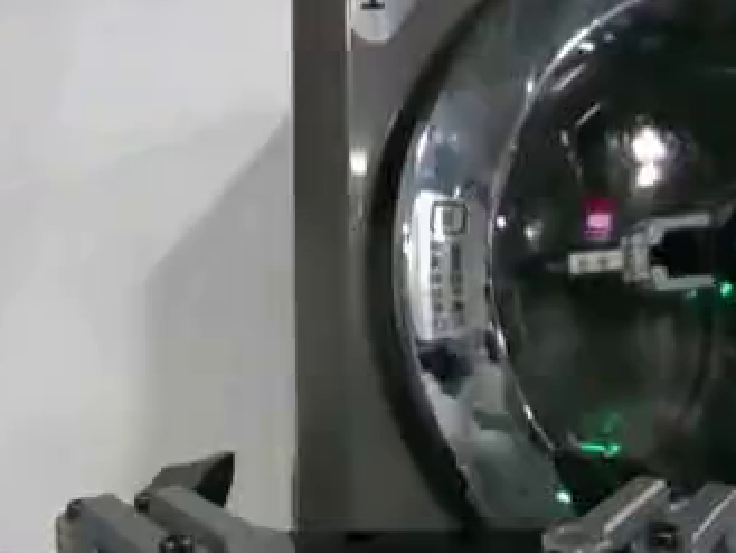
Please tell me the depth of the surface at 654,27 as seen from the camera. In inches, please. The surface at 654,27 sits about 25.6 in away.
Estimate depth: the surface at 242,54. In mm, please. I'd estimate 1666 mm.
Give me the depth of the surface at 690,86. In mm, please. Approximately 683 mm.
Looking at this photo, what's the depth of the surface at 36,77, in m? It's about 1.639 m away.
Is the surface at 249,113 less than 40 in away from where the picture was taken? No.
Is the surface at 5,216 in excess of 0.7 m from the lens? Yes.
